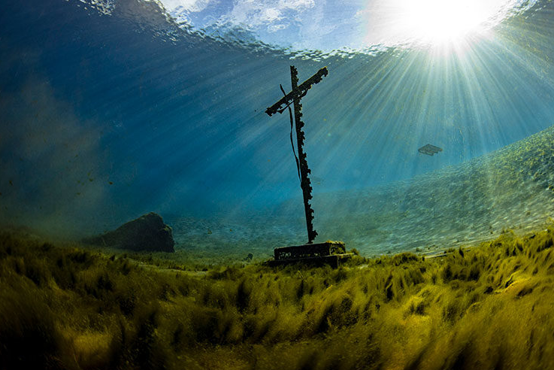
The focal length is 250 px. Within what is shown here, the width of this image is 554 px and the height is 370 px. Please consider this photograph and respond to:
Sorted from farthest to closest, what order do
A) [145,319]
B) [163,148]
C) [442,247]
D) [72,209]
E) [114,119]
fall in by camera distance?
[163,148]
[114,119]
[72,209]
[442,247]
[145,319]

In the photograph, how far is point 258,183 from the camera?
7806 centimetres

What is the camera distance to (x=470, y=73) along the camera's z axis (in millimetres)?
29678

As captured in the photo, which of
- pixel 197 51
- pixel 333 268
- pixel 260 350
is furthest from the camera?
pixel 197 51

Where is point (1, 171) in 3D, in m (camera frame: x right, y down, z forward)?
(-34.91, -1.93, 35.10)

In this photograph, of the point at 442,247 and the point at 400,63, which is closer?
the point at 442,247

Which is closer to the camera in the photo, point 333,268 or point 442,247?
point 333,268

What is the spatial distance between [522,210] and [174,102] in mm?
35565

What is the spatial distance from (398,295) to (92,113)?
1883 inches

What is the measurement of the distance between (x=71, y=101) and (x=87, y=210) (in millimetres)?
14830

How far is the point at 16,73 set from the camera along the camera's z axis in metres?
28.9

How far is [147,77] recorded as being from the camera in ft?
92.5

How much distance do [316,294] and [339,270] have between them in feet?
5.25

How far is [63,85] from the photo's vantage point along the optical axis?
3293 centimetres

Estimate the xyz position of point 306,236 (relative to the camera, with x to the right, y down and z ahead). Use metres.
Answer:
(2.69, 4.37, 21.39)

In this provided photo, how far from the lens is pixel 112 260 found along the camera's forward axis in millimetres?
4032

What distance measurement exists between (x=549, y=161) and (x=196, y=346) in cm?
1744

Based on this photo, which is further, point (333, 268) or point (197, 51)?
point (197, 51)

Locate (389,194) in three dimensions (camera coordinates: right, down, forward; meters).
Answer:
(11.90, 0.92, 24.96)

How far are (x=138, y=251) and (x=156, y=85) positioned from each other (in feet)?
70.6

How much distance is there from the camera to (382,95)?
30.7m

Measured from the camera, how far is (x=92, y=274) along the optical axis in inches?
95.6

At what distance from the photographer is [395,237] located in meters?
14.1
